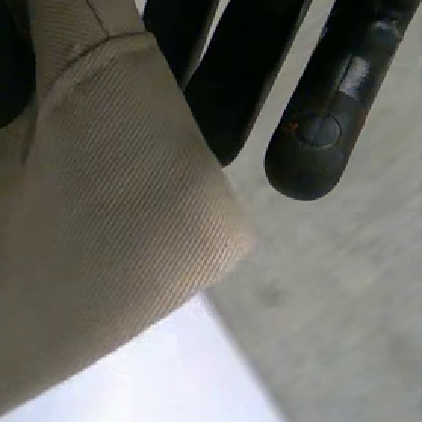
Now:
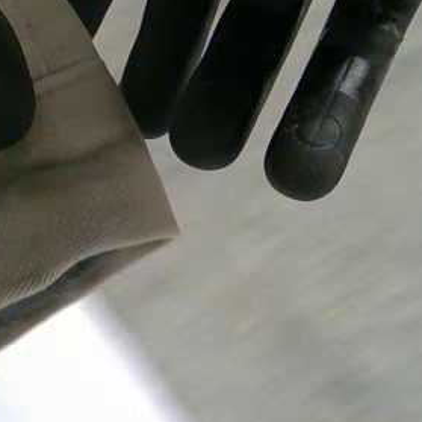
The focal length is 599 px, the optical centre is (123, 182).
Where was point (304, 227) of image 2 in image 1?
[410, 257]
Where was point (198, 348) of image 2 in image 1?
[301, 358]
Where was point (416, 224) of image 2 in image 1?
out of view
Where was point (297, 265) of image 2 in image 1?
[401, 291]
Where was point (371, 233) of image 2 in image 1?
out of view
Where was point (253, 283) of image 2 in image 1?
[357, 304]
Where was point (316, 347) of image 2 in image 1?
[414, 367]
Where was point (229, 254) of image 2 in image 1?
[336, 276]
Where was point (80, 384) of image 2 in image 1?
[200, 377]
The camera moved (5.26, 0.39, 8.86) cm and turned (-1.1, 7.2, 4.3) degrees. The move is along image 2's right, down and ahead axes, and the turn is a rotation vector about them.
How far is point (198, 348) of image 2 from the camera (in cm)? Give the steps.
In image 1: (301, 358)
Lens distortion: small
Without the rotation = (301, 358) rotated by (1.1, -7.2, -4.3) degrees = (233, 330)
Parallax in x = 233 - 198 = 35 px
Pixels from centre = 233 - 123 = 110 px
Depth = (focal length × move right - pixels from centre × move ahead) / parallax = (599 × 5.26 - 110 × 8.86) / 35 = (3150.74 - 974.6) / 35 = 2176.14 / 35 = 62.2 cm
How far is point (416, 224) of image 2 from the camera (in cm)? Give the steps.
In image 1: out of view, so can't triangulate
Depth ≈ 53.1 cm
